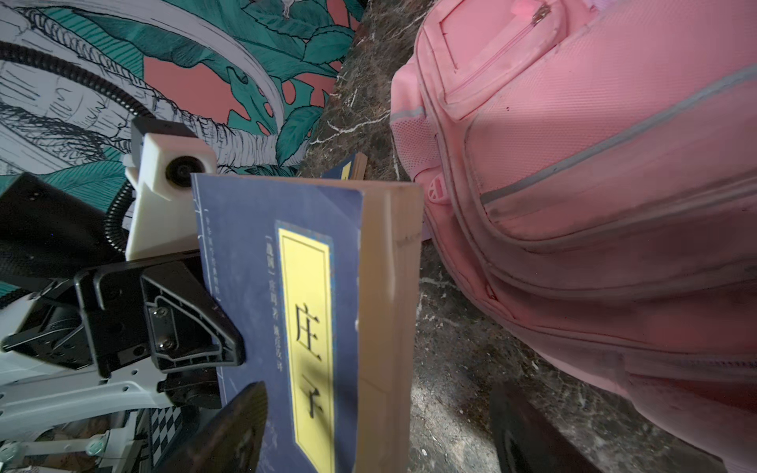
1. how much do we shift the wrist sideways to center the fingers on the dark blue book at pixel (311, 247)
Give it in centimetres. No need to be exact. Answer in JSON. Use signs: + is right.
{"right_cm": -2}
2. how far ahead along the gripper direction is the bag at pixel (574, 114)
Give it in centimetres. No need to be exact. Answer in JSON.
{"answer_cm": 14}
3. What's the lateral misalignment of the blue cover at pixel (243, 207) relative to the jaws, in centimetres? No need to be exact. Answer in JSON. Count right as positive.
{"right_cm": -5}
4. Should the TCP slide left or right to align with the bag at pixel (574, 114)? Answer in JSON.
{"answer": "right"}
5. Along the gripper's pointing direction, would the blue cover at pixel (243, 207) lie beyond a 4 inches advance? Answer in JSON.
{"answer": false}
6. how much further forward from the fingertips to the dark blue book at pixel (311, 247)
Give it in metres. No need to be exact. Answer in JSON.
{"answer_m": 0.01}
